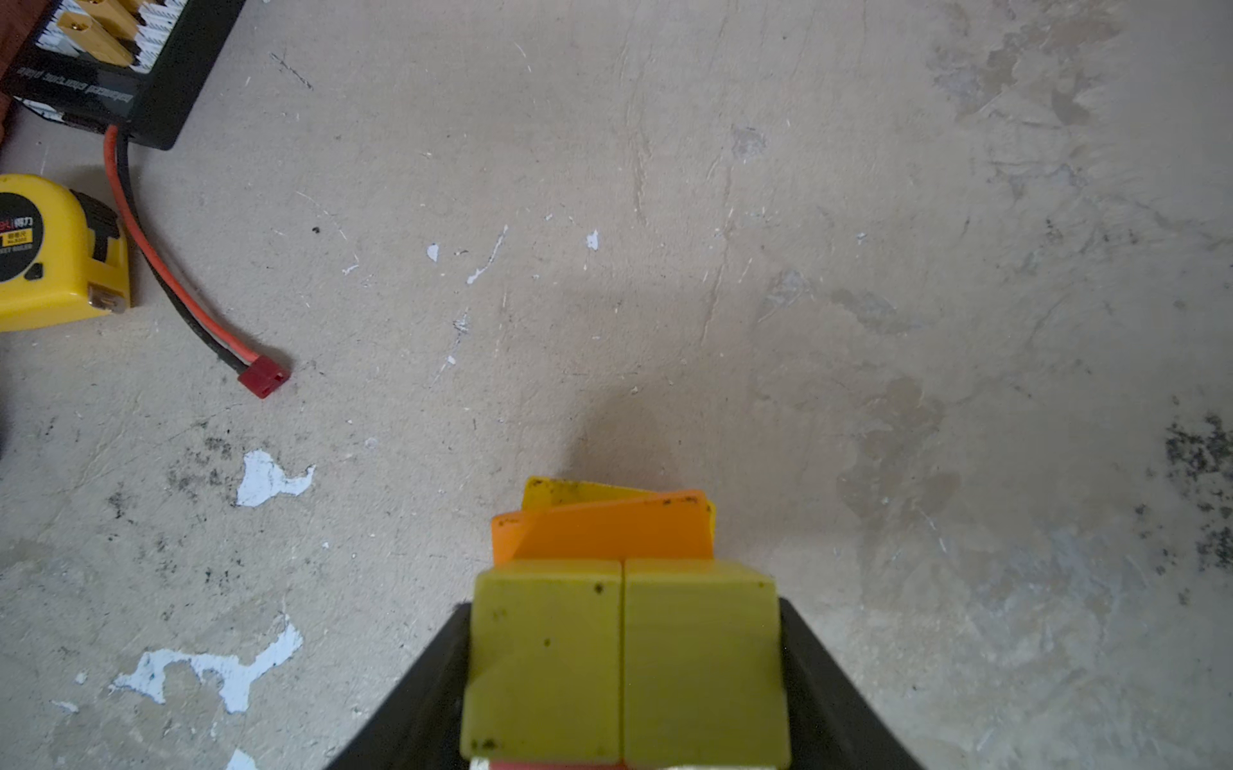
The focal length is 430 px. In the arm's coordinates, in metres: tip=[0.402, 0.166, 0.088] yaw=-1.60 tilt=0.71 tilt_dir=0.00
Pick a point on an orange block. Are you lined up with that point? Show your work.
Orange block: at (652, 525)
Where the gripper would land if lowered straight down: (610, 630)
Gap right in the picture ≈ 0.011 m
Gap up in the picture ≈ 0.019 m
Picture right, in the arm's axes = (cos(yaw), sin(yaw)) = (cos(-1.60), sin(-1.60)) = (-0.029, -1.000)
Picture up, in the arm's axes = (-sin(yaw), cos(yaw)) = (1.000, -0.029)
Move = gap right × picture right + gap up × picture up = 0.011 × (-0.029, -1.000) + 0.019 × (1.000, -0.029) = (0.019, -0.012) m
Goal = tip + move = (0.402, 0.166) + (0.019, -0.012) = (0.421, 0.154) m
Length of the move = √(0.019² + (-0.012)²) = 0.022 m
Lined up (within 0.02 m)? 0.022 ≥ 0.02, so no
